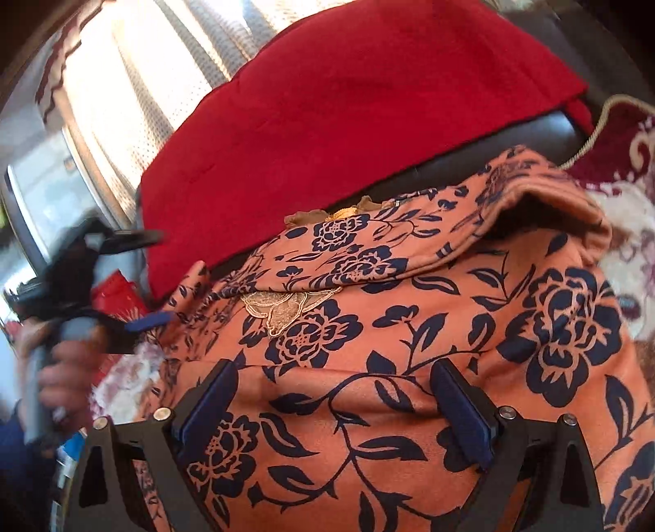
Q1. What's the depth to point (430, 109)?
A1. About 0.28 m.

Q2. Determine the distance from point (478, 118) to point (430, 109).
A2. About 0.07 m.

Q3. point (357, 369) further from lens than point (204, 283)
A3. No.

Q4. What's the distance to point (264, 269) from the camera position?
A4. About 0.28 m.

Q5. How far from point (204, 283) is point (264, 269)?
A5. About 0.20 m.

